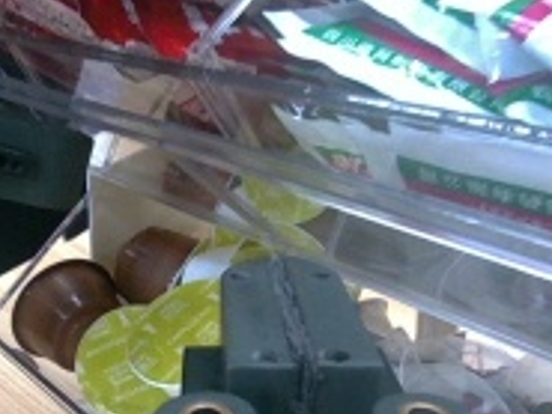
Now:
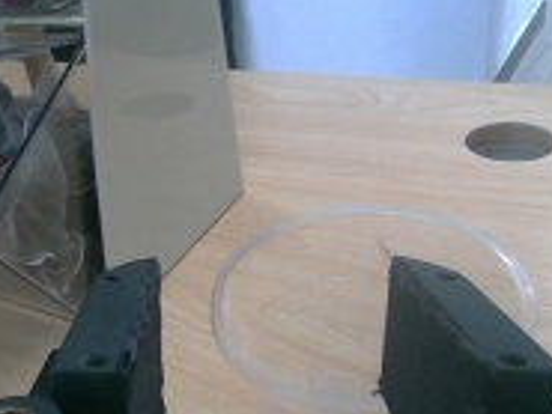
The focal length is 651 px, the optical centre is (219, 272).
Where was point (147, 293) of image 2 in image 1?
on the gripper
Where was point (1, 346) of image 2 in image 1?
out of view
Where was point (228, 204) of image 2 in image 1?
out of view
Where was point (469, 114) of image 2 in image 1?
out of view
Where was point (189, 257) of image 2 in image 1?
out of view
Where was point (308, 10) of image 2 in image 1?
out of view
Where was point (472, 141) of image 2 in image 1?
out of view
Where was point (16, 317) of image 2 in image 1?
out of view
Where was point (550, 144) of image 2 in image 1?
out of view
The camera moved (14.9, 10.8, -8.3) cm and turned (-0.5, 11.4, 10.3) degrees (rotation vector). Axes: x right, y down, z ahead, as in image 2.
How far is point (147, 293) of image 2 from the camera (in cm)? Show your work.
In image 1: it moves with the camera, so can't triangulate
Depth: about 9.5 cm
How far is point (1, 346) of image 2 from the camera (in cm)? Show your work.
In image 1: out of view, so can't triangulate
Depth: about 29.7 cm
